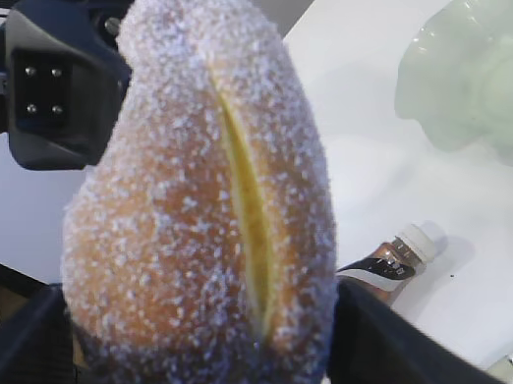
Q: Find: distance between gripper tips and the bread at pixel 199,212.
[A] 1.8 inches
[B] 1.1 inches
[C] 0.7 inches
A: [A]
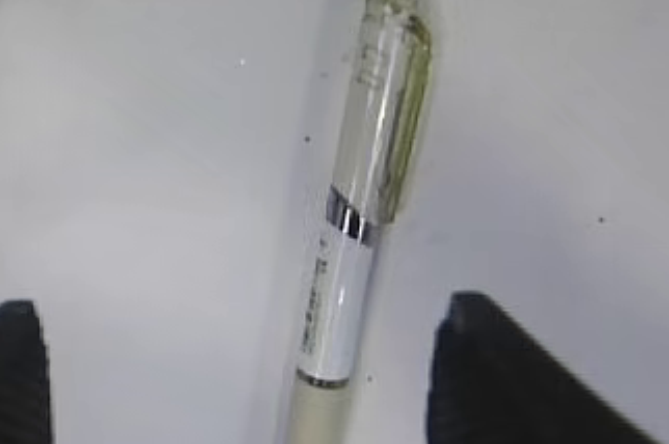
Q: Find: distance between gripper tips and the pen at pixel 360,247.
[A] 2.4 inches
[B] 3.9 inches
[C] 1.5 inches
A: [B]
